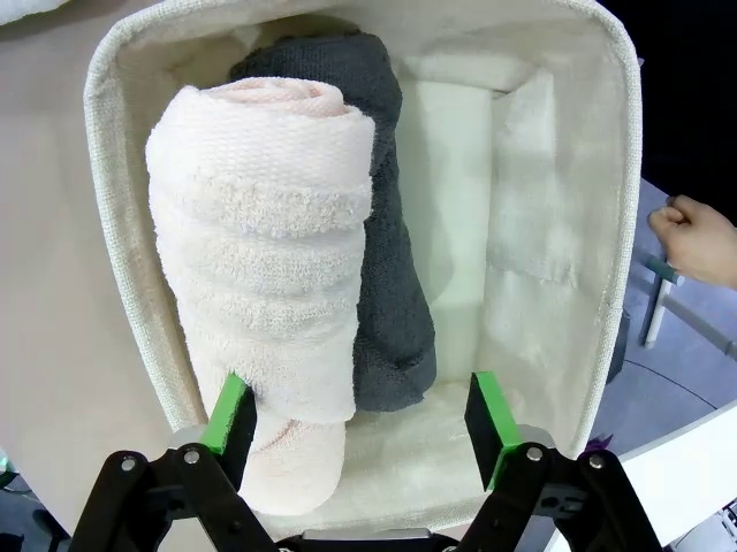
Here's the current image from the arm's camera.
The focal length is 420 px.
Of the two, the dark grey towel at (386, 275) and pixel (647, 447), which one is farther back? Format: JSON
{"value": "pixel (647, 447)"}
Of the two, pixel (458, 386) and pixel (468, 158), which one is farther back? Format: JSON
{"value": "pixel (458, 386)"}
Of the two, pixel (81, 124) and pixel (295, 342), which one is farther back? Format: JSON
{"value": "pixel (81, 124)"}
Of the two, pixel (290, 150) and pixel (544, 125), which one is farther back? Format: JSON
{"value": "pixel (544, 125)"}
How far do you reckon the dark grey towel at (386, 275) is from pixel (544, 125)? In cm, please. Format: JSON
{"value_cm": 12.6}
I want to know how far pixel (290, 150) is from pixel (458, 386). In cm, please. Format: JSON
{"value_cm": 26.7}
